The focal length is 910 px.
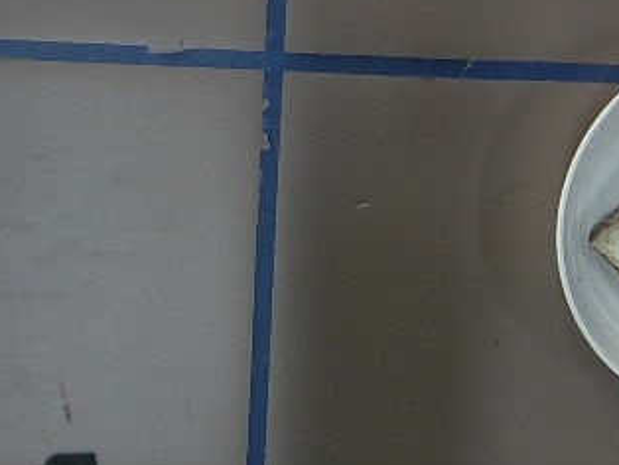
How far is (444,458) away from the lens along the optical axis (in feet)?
1.71

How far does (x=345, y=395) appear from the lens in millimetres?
511

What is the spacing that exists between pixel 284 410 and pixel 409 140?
16.3cm

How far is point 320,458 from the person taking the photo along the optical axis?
51.9 cm

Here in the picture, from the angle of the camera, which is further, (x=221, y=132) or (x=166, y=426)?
(x=166, y=426)

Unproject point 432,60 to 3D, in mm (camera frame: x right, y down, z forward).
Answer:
(64, -90, 473)

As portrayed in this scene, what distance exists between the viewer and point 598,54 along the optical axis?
47.6cm

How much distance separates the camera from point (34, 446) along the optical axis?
51.1 cm

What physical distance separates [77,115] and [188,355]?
0.14 metres

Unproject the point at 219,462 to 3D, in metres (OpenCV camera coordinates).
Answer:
(-0.050, 0.126, 0.517)

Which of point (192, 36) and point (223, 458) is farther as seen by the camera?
point (223, 458)

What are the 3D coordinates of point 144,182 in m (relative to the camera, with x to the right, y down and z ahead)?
(-0.087, -0.027, 0.481)

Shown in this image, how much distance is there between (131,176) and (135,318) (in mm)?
77

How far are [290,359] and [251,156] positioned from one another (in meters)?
0.11

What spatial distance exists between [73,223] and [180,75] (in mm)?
97

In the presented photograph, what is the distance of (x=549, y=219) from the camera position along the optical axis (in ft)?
1.62

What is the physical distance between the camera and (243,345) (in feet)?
1.65

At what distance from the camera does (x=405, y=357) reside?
20.00 inches

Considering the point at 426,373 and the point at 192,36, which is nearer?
the point at 192,36

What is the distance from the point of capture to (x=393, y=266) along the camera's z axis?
49.7 cm

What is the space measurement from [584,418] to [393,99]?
0.682 feet
